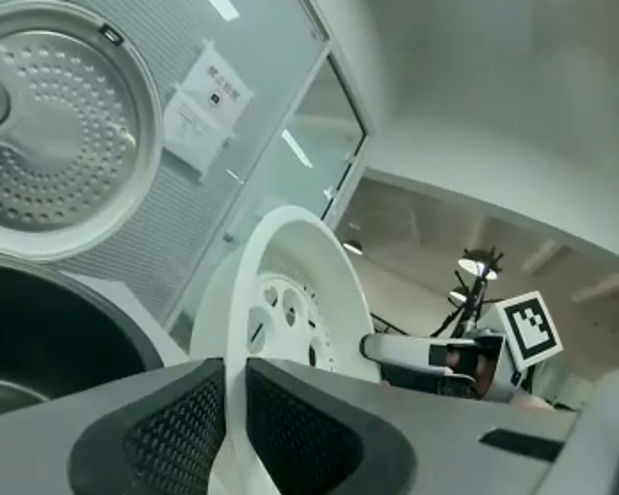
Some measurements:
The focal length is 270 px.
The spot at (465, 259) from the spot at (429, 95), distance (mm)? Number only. 1885
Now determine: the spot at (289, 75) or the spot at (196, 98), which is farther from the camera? spot at (289, 75)
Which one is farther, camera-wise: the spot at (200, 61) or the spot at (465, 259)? spot at (465, 259)
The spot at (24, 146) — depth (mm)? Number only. 152
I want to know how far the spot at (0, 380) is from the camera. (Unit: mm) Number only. 161
